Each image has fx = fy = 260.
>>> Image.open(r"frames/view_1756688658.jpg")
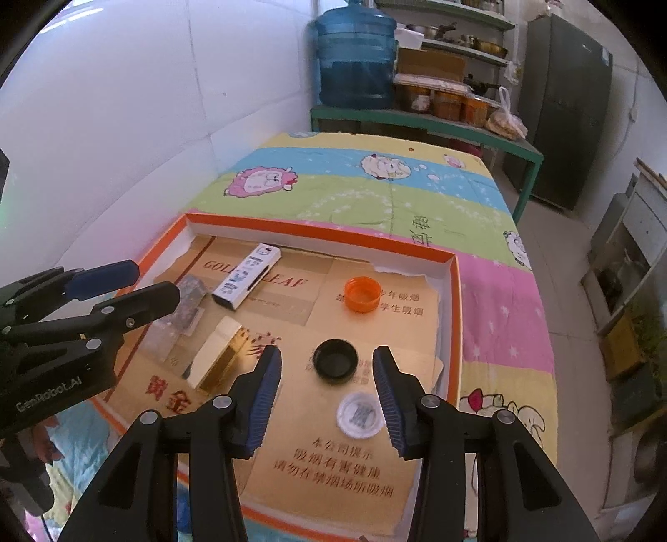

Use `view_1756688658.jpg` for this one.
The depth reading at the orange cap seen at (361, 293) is 21.6 cm.
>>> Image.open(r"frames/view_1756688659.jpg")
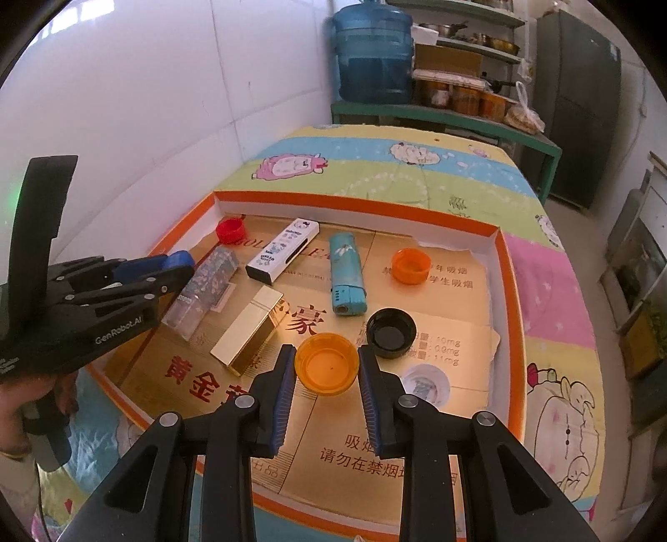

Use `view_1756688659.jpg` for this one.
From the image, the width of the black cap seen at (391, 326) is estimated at 3.1 cm.
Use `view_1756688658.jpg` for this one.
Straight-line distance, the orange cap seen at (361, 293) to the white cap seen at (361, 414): 10.1 cm.
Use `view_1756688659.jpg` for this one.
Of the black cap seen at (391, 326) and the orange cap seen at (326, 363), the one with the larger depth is the black cap.
